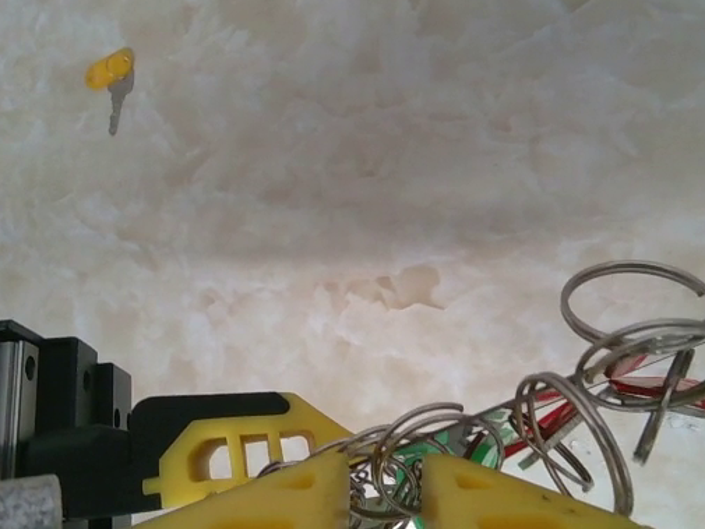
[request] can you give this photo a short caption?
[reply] a yellow-jawed gripper holds a tangle of metal rings above a pale mottled surface, with a lone yellow-headed key lying off to one side.
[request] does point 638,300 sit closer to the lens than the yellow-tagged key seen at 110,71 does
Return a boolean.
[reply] True
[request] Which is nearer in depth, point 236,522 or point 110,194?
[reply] point 236,522
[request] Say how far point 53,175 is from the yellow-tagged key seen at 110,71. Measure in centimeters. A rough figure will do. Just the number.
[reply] 10
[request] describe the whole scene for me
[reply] the view looks down on a cream and beige mottled surface that's mostly empty, apart from a small key with a yellow head near the top left. along the bottom, yellow gripper jaws and black mechanical parts are visible, with a tangle of silvery wire rings between and beside the jaws. red and green pieces are mixed in with the rings.
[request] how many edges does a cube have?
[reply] twelve edges
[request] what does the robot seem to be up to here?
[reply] it seems to be picking up or moving a jumble of metal rings with colourful pieces attached.
